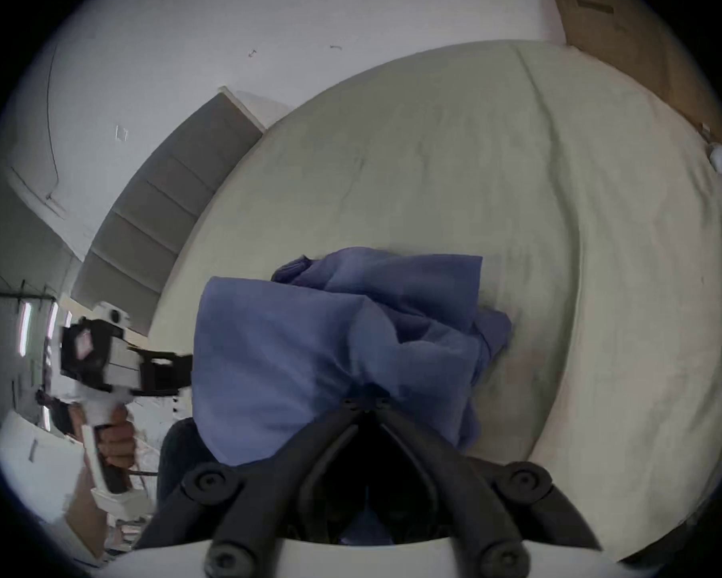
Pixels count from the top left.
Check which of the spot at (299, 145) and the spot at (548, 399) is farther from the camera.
The spot at (299, 145)
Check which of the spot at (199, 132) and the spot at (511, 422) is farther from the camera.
The spot at (199, 132)
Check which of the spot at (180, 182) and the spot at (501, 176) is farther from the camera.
The spot at (180, 182)
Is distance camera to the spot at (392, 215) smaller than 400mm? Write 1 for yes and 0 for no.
1
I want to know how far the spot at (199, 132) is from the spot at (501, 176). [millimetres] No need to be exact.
~1164mm
